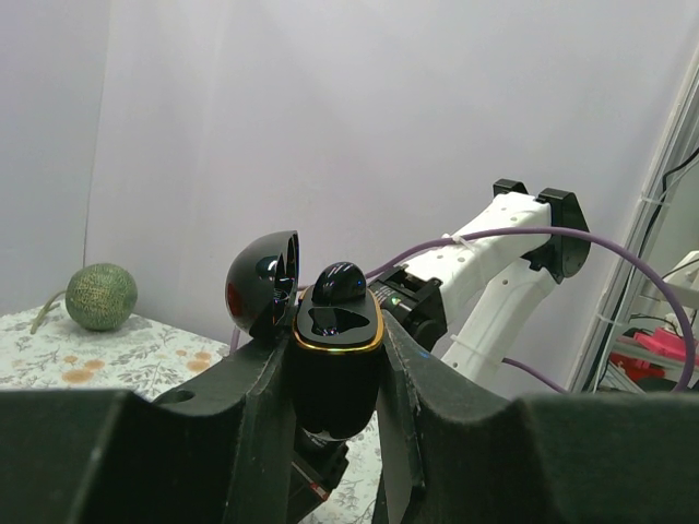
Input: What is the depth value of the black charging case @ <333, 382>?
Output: 0.116m
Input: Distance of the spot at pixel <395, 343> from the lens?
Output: 0.109m
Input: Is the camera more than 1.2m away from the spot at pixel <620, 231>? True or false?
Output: false
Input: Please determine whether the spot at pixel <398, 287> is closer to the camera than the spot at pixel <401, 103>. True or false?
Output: true
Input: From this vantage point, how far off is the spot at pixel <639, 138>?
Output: 0.681m
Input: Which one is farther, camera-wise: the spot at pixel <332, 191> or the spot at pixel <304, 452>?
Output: the spot at pixel <332, 191>
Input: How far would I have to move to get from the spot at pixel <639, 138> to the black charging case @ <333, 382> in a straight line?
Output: 0.781m
